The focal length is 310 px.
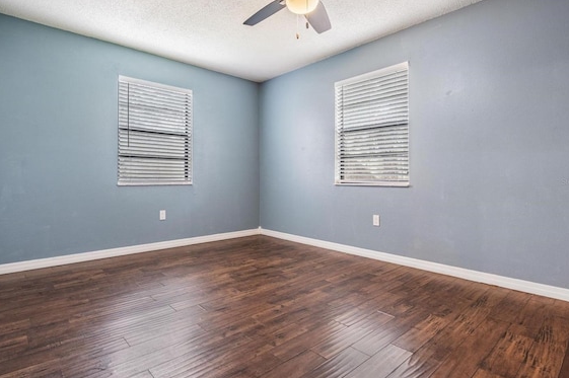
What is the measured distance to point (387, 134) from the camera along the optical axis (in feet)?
11.7

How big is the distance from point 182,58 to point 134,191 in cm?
189

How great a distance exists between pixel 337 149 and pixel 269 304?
241 cm

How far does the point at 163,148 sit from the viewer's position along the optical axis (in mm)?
4105

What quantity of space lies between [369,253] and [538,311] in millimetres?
1642

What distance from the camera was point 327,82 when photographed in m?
4.17

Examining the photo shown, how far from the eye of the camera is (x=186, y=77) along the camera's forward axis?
429 centimetres

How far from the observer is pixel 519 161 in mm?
2663

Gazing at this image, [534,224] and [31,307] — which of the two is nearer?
[31,307]

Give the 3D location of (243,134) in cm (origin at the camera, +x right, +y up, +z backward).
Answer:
(-67, 90, -501)

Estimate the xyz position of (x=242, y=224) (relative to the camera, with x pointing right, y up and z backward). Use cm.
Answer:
(-69, -57, -500)

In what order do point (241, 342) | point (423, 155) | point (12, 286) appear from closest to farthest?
point (241, 342) < point (12, 286) < point (423, 155)

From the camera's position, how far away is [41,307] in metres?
2.17

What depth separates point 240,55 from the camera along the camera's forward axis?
3987mm

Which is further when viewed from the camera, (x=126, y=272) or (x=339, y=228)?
(x=339, y=228)

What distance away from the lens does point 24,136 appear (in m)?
3.03

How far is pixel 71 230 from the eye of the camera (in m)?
3.34

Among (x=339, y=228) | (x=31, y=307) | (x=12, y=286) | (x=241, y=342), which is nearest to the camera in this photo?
(x=241, y=342)

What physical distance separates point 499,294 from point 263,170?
3531 millimetres

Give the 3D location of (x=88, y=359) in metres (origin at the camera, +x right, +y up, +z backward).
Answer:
(-1.00, -0.87, -1.56)

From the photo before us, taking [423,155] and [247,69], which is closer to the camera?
[423,155]

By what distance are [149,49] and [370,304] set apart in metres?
3.79

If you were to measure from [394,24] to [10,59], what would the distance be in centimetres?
393
